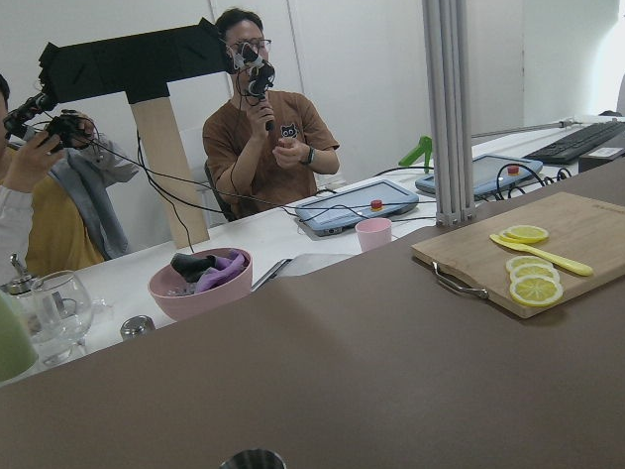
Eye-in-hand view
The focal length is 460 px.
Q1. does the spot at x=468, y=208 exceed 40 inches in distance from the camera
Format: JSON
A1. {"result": false}

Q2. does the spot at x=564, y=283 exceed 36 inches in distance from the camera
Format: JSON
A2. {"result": false}

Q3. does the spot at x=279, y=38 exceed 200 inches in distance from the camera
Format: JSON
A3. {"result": false}

